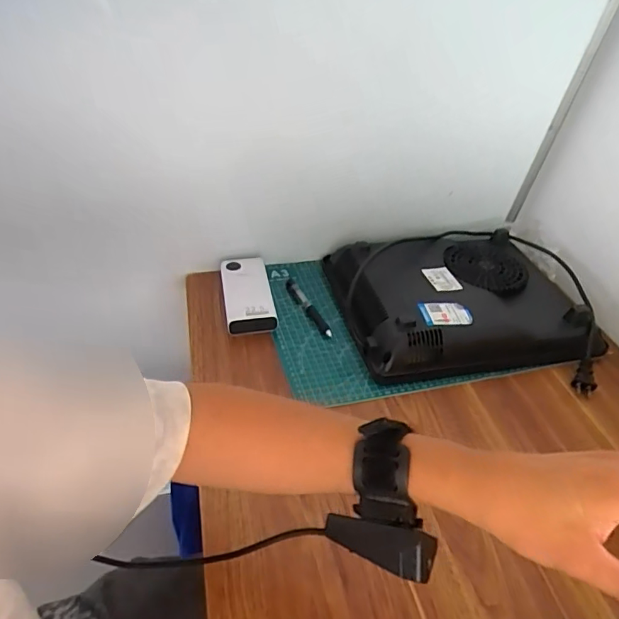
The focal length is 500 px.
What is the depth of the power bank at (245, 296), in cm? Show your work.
Edge pixels: (244, 258), (253, 333)
True size across the view ~ 11.0 cm
Apparent size = sqrt((253 - 244)**2 + (333 - 258)**2) = 76 px
Depth = focal length * true size / apparent size = 500 * 11.0 / 76 = 72.4 cm
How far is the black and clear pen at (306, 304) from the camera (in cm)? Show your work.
Edge pixels: (286, 281), (330, 338)
True size across the view ~ 10.6 cm
Apparent size = sqrt((330 - 286)**2 + (338 - 281)**2) = 72 px
Depth = focal length * true size / apparent size = 500 * 10.6 / 72 = 73.6 cm
